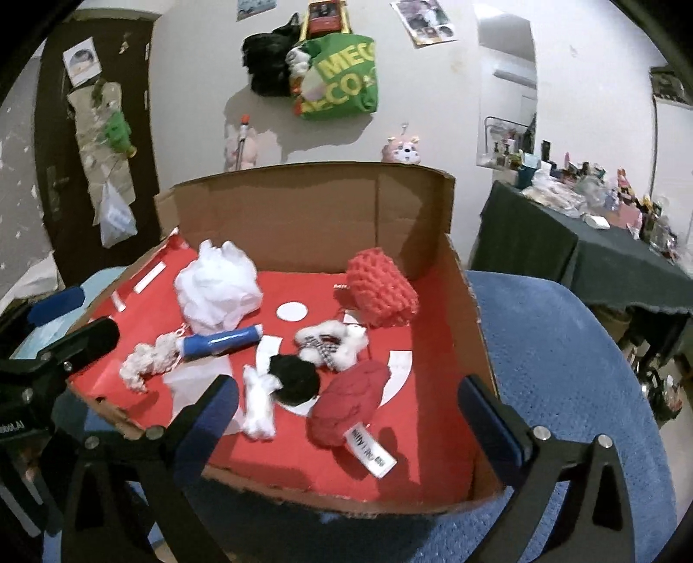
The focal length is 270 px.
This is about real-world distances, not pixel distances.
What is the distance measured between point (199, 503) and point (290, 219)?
0.956ft

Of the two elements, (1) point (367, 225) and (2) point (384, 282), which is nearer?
(2) point (384, 282)

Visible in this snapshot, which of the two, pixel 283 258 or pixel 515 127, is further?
pixel 515 127

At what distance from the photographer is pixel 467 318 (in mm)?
164

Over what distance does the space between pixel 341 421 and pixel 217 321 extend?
146 millimetres

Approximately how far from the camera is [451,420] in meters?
0.157

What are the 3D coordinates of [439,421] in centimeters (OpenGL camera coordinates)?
(6.4, -8.3, -16.2)

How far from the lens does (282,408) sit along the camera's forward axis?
0.587 ft

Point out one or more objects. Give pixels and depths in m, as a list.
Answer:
- blue towel (563, 368): 0.192 m
- labelled red knit (351, 401): 0.152 m
- black pompom (295, 377): 0.170 m
- shallow cardboard box (312, 208): 0.284 m

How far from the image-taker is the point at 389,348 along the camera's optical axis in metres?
0.230

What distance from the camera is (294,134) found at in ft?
3.284

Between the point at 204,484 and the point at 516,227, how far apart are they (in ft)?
3.420

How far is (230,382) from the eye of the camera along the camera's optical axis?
0.097 metres

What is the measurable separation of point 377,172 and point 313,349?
0.185 meters

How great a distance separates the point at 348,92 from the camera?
0.757 m

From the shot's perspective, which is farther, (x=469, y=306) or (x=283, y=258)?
(x=283, y=258)

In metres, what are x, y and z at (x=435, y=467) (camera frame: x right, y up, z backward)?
(0.055, -0.104, -0.136)

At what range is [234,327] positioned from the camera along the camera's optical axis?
239 millimetres
